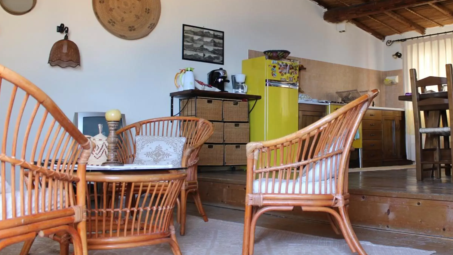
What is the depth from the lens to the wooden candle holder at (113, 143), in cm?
260.5
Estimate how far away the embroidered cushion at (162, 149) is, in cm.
342.4
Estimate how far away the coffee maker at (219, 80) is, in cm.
602.0
